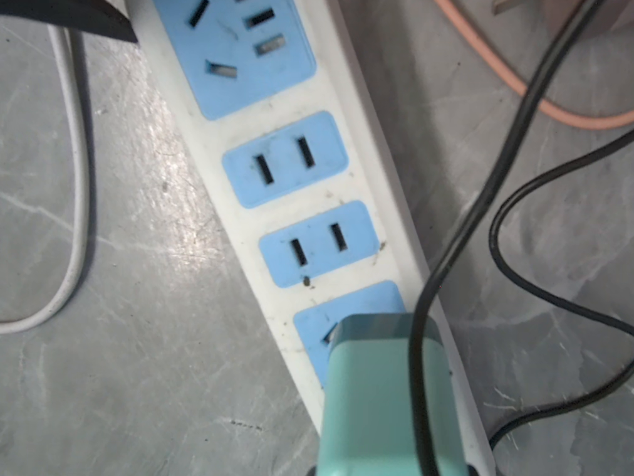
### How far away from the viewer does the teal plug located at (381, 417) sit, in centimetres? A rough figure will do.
7 centimetres

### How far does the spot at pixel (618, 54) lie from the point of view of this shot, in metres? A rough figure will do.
0.12 metres

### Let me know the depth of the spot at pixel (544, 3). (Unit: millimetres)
119 millimetres

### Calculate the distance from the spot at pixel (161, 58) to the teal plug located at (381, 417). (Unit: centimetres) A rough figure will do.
10 centimetres

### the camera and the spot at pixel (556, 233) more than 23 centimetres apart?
No

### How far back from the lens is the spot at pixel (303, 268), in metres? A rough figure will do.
0.13 metres

